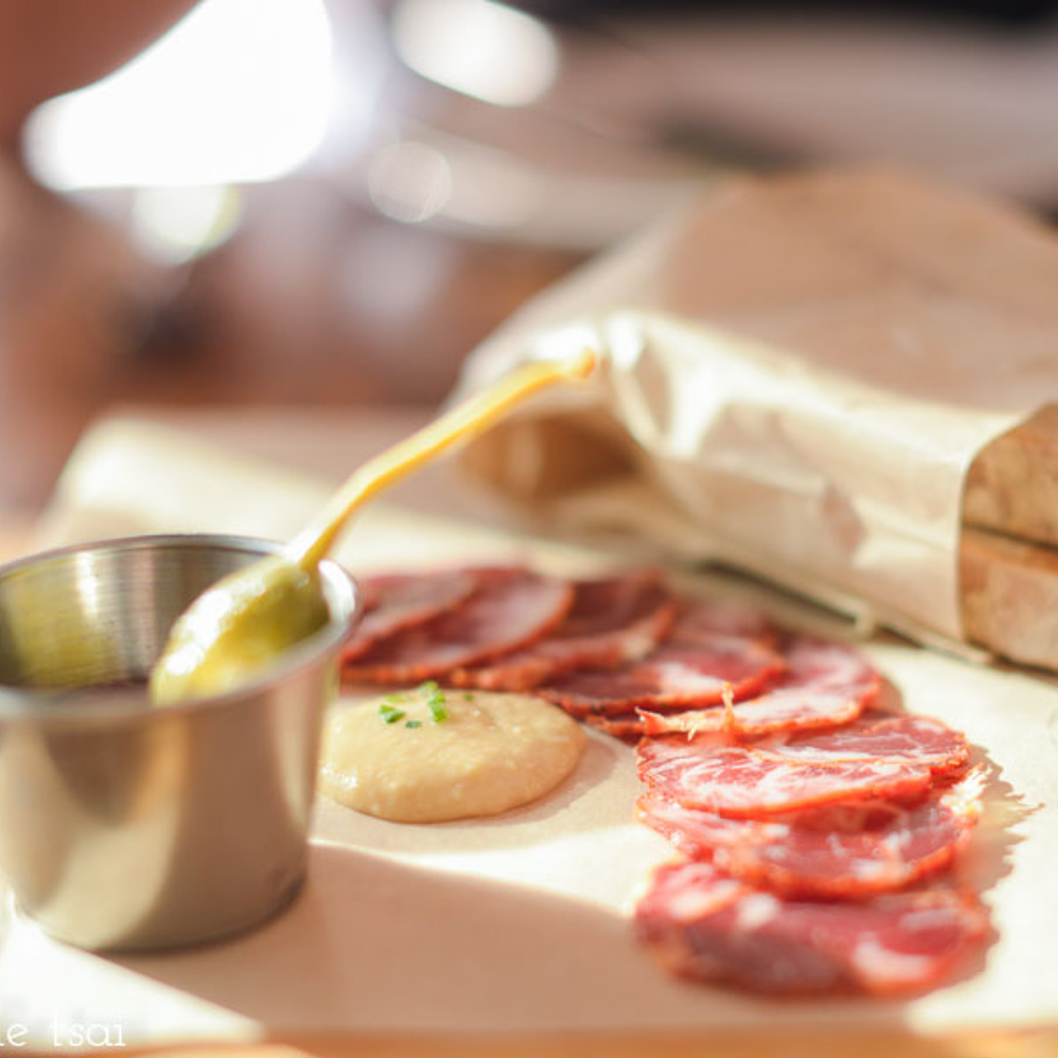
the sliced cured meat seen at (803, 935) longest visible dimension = 0.050 m
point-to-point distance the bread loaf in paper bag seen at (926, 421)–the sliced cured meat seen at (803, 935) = 0.120 m
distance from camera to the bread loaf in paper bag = 0.411 m
